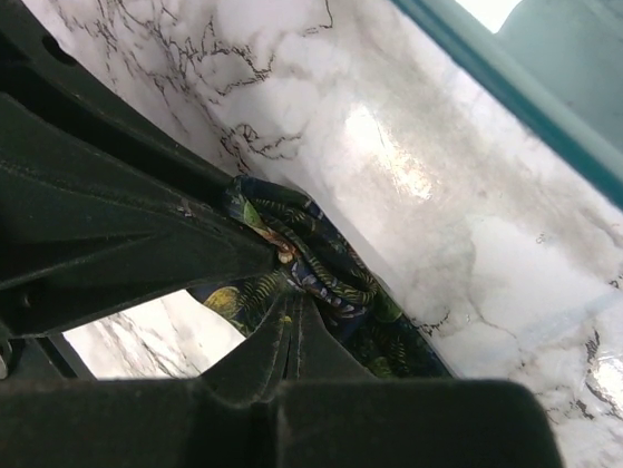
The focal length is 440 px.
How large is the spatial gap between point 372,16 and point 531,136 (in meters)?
0.056

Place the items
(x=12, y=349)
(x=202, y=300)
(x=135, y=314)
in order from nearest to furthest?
(x=202, y=300) < (x=135, y=314) < (x=12, y=349)

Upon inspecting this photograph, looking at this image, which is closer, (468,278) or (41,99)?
(41,99)

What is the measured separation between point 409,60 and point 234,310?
106mm

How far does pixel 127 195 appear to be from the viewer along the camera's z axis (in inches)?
4.35

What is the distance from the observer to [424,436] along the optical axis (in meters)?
0.031

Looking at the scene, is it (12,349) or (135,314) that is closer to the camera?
(135,314)

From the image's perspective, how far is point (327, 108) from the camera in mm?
142

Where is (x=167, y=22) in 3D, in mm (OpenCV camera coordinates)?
(-53, -79, 164)

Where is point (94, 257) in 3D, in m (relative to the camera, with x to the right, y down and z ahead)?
(-0.059, 0.007, 0.119)

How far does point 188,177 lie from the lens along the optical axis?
0.437 ft

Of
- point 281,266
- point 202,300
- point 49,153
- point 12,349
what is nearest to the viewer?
point 49,153

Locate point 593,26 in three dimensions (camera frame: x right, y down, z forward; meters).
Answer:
(0.066, -0.049, 0.103)

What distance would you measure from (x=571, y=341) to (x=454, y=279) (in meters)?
0.037

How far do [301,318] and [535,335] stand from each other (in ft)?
0.233

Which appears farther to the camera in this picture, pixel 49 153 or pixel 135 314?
pixel 135 314

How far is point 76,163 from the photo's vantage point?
4.03 inches

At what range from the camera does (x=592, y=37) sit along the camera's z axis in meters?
0.103

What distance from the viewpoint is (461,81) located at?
12.0cm

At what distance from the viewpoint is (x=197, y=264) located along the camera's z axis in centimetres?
13.4

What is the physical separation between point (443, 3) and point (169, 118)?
0.111 meters

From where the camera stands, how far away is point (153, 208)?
0.379ft
